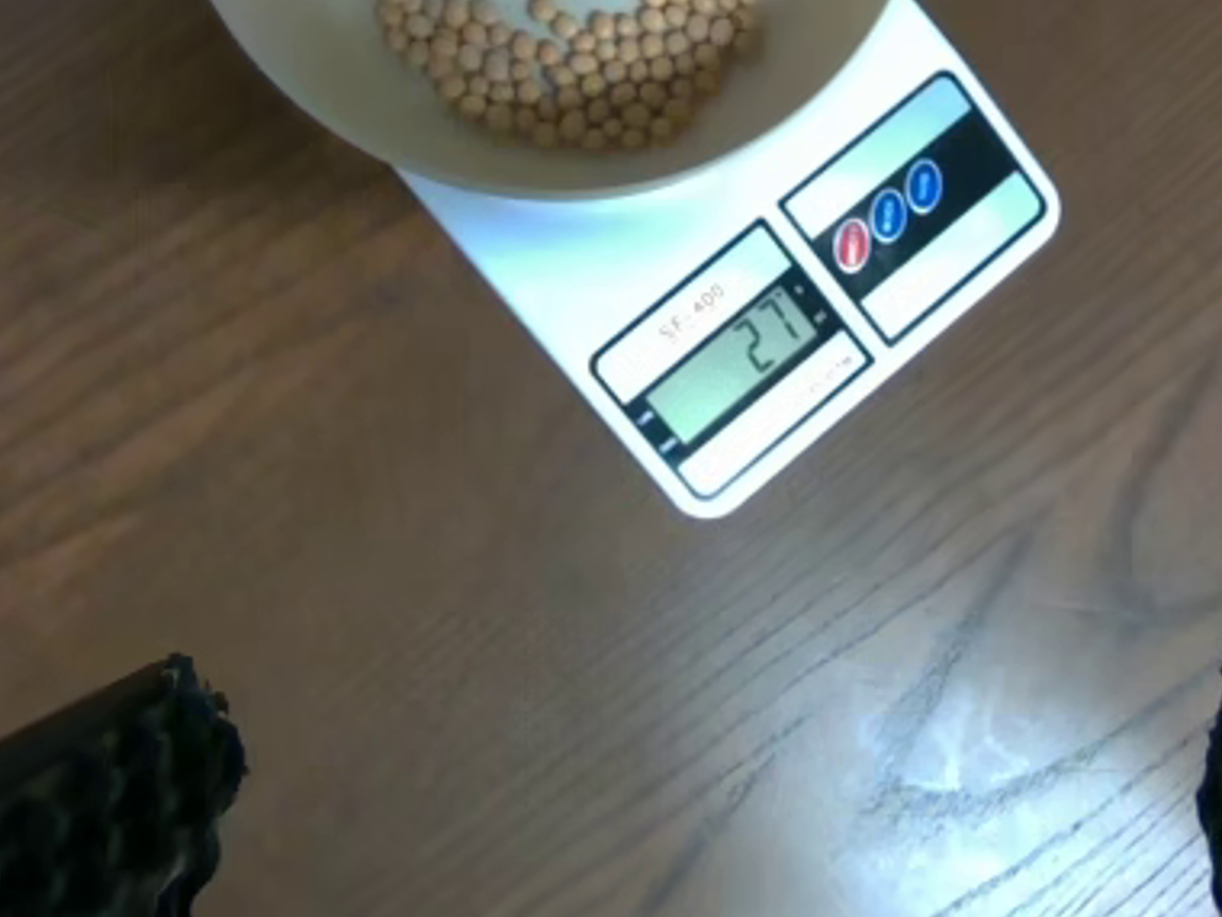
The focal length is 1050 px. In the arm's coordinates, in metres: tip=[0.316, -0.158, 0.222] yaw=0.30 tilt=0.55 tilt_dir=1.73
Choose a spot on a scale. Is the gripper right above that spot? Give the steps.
Scale: pixel (979, 223)
Going straight down, the gripper lands at: (659, 540)
Error right in the picture ≈ 0.096 m
Error up in the picture ≈ 0.097 m
Picture right, in the arm's axes = (cos(yaw), sin(yaw)) = (cos(0.30), sin(0.30)) = (0.955, 0.296)
Picture up, in the arm's axes = (-sin(yaw), cos(yaw)) = (-0.296, 0.955)
Move = error right × picture right + error up × picture up = 0.096 × (0.955, 0.296) + 0.097 × (-0.296, 0.955) = (0.063, 0.121) m
New position = tip + move = (0.316, -0.158) + (0.063, 0.121) = (0.379, -0.037) m
Distance to move = √(0.063² + 0.121²) = 0.136 m
Lined up (within 0.02 m)? 0.136 ≥ 0.02, so no
